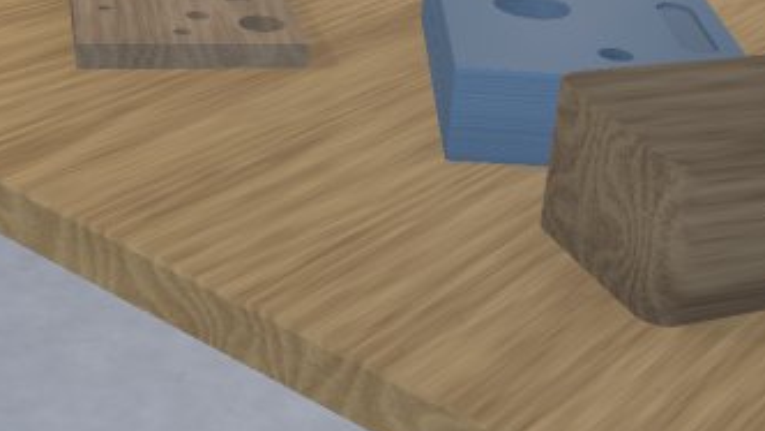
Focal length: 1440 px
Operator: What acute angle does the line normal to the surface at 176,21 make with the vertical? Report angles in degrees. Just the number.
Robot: 2
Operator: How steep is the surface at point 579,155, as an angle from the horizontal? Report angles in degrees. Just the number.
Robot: 90
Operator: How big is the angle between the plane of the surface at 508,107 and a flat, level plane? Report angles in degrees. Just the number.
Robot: 90
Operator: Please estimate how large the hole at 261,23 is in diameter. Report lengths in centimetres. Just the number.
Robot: 2.8
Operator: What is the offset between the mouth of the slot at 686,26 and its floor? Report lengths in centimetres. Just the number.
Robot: 0.3
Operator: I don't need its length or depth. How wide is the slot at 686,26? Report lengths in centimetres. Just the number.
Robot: 2.1
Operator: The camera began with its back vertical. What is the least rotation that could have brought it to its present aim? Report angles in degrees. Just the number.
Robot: 27
